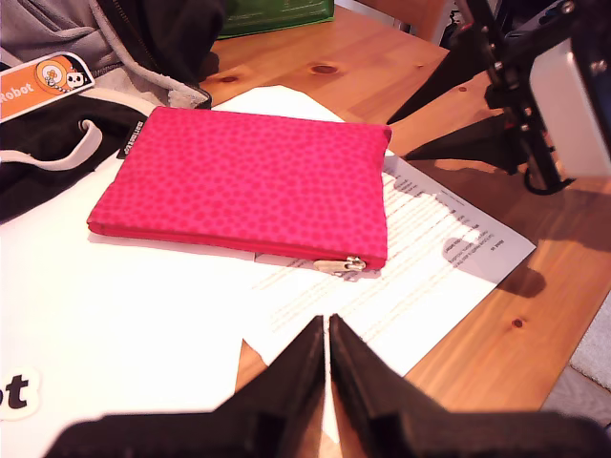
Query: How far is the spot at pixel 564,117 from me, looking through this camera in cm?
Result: 21.2 centimeters
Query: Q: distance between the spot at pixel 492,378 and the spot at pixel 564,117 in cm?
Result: 14.5 centimeters
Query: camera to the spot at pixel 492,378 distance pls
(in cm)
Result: 24.8 centimeters
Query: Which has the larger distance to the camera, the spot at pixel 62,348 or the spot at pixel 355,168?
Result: The spot at pixel 355,168
